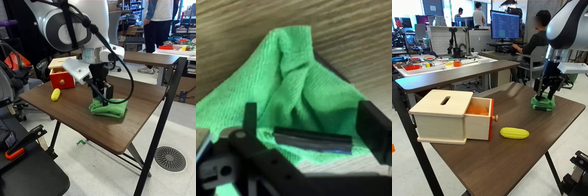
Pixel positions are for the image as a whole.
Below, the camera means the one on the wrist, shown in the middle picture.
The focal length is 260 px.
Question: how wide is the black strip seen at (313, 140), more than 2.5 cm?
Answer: no

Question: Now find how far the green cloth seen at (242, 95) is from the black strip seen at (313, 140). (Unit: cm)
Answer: Straight line: 5.2 cm.

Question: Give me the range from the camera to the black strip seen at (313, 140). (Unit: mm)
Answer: I'd estimate 154 mm.

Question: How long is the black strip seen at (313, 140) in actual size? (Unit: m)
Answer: It's about 0.046 m long.

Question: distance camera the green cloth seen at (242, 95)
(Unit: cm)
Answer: I'd say 16.5 cm.

